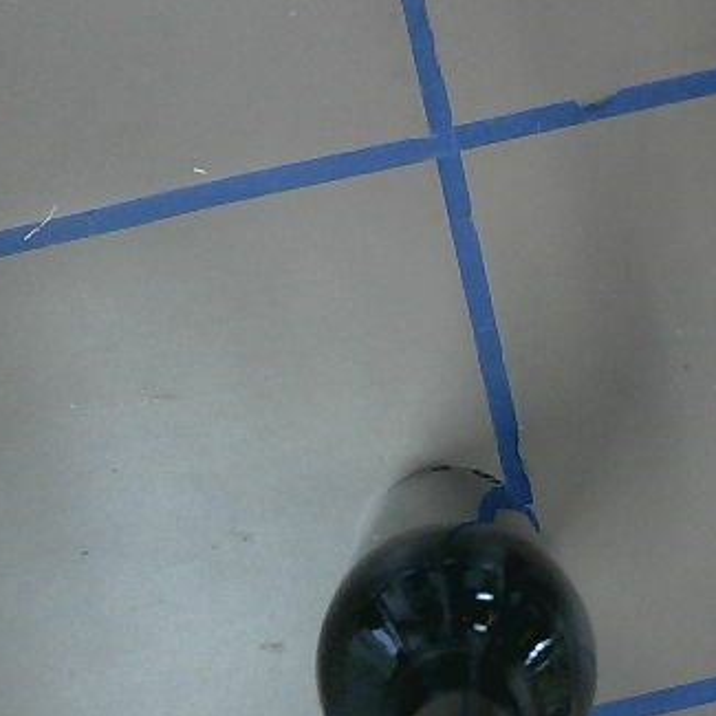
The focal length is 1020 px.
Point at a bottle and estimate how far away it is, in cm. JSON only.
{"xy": [454, 655], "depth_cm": 23.7}
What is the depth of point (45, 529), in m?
0.406
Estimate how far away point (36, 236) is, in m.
0.400
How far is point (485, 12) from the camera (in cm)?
40.1
